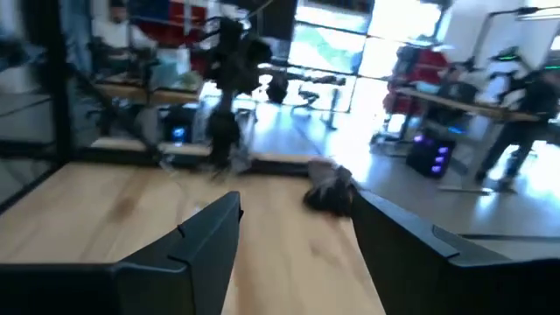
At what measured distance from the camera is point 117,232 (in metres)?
0.409

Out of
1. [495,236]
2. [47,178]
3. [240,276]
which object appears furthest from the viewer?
[495,236]

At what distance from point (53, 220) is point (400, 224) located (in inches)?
19.69

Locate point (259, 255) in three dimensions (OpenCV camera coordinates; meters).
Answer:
(-0.029, 0.143, 0.413)

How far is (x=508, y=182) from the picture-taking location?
10.112 ft

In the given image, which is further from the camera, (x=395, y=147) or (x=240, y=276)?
(x=395, y=147)

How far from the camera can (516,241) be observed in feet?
6.853

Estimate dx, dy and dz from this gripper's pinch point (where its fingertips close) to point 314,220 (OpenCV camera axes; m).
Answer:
(0.053, 0.096, 0.406)

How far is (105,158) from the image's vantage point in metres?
0.581

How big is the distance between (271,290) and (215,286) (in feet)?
1.040

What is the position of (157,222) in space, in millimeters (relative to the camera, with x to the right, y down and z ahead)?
(-192, 101, 442)

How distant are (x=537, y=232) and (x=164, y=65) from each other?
294.2 cm

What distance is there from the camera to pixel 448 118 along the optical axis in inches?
117.57

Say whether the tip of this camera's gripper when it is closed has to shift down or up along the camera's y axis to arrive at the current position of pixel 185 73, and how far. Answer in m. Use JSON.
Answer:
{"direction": "up", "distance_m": 0.318}

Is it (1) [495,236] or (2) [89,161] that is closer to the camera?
(2) [89,161]

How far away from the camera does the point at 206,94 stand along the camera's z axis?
104.1 cm

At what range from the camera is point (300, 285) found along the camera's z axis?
1.236 ft

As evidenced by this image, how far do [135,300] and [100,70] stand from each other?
1209 mm

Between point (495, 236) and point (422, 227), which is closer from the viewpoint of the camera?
point (422, 227)

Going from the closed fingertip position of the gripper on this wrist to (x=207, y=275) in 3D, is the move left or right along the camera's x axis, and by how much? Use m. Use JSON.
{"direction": "left", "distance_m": 0.028}

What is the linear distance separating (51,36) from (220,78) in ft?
0.897

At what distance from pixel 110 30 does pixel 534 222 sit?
3.300 m

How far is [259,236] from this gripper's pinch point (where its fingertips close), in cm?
36.3

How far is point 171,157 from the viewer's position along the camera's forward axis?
0.603 m

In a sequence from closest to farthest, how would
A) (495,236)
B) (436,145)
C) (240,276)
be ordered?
(240,276)
(495,236)
(436,145)

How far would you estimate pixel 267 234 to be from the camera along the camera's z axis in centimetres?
45.9

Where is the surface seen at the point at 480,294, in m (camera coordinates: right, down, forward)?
(0.035, 0.024, 0.049)
